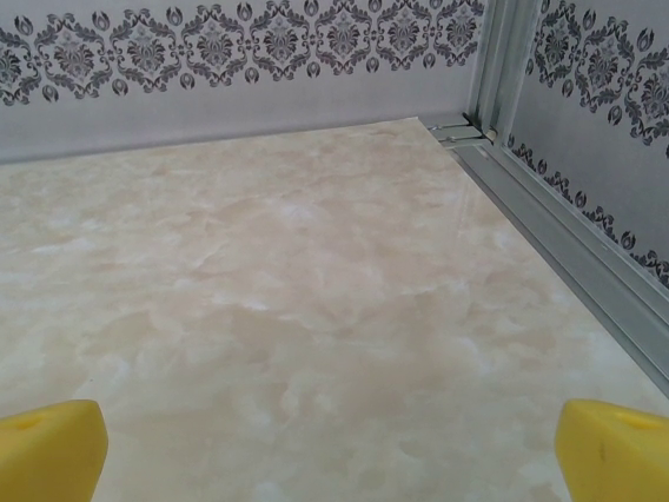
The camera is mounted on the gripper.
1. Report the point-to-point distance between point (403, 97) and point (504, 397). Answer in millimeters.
317
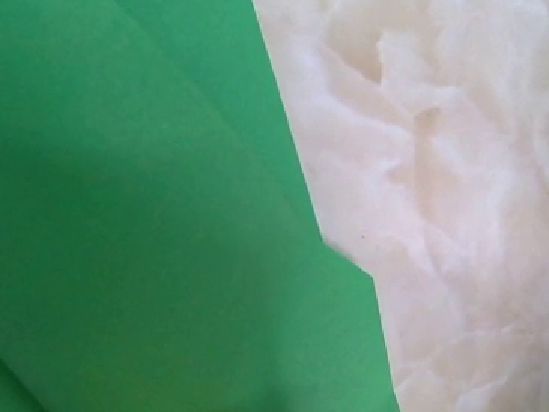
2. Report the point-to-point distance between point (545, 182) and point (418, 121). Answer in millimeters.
50
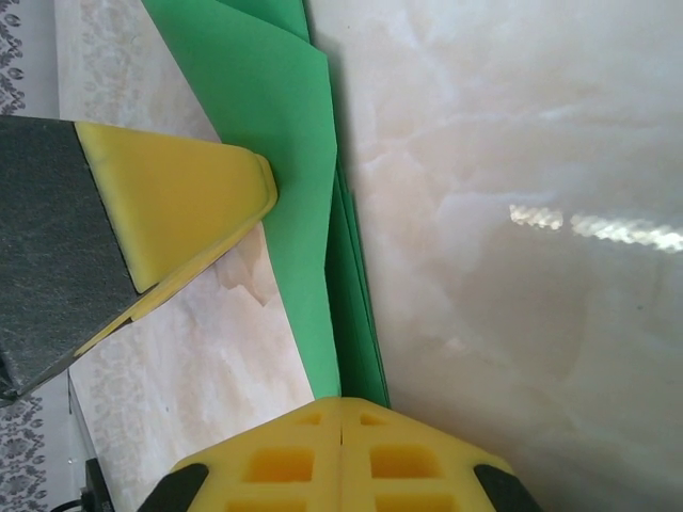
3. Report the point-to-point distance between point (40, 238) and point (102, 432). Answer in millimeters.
378
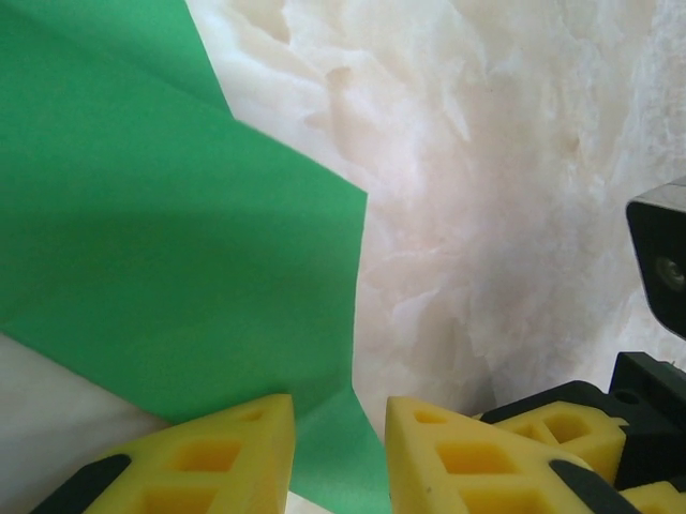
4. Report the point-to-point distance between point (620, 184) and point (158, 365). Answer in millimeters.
244
